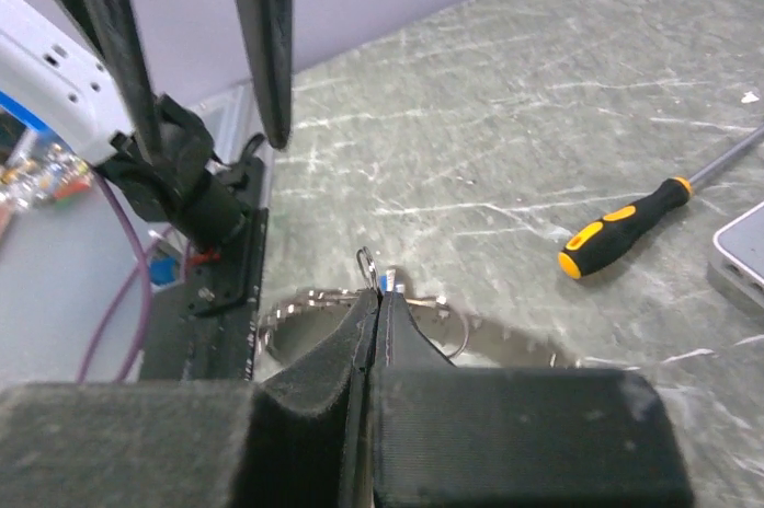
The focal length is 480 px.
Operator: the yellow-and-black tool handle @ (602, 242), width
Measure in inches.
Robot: 0.9
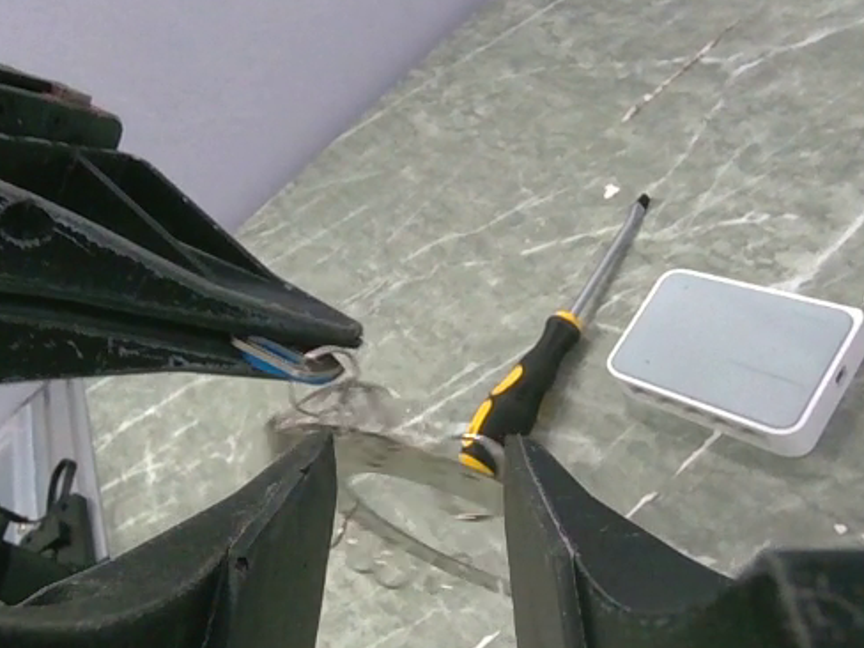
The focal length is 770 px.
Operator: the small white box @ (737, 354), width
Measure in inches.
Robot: 2.9
